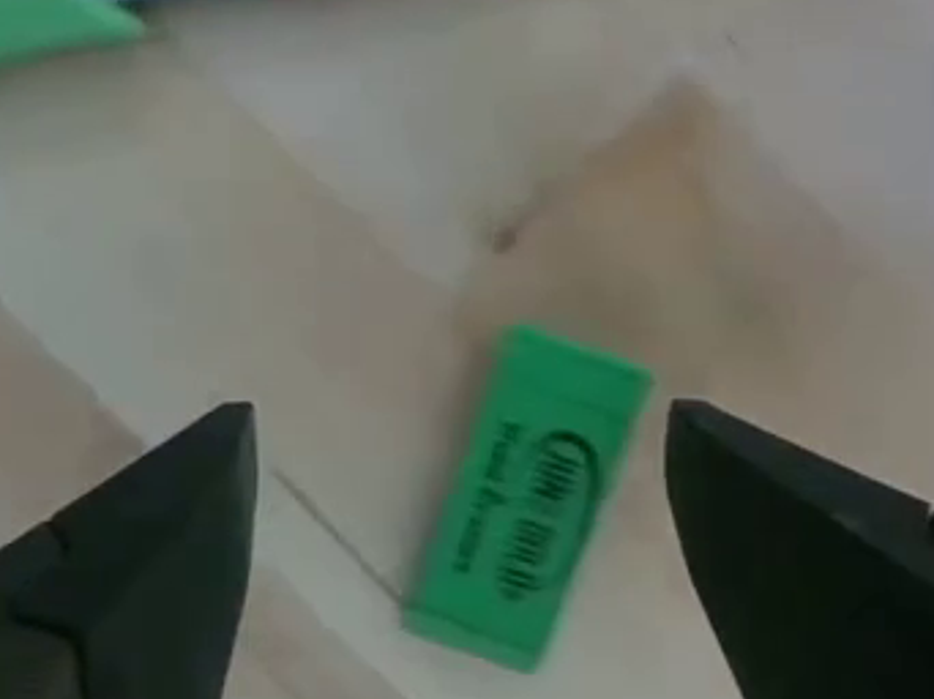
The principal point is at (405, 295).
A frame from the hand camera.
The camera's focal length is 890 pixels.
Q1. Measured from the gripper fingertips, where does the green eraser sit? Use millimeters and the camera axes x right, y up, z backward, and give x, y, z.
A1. (6, -10, -13)

